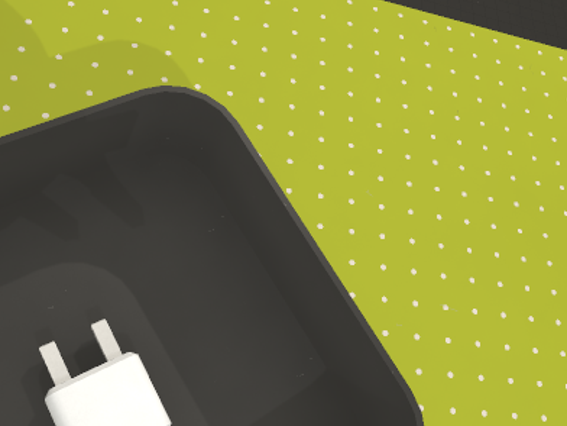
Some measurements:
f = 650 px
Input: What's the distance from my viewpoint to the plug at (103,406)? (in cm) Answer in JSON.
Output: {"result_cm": 25.8}
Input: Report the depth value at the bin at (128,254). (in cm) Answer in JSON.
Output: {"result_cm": 30.2}
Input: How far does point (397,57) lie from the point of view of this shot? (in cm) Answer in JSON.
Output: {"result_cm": 40.8}
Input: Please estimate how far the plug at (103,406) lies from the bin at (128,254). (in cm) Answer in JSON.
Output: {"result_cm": 7.3}
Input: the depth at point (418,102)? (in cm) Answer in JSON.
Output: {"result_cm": 39.8}
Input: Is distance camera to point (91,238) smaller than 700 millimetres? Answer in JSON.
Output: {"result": true}
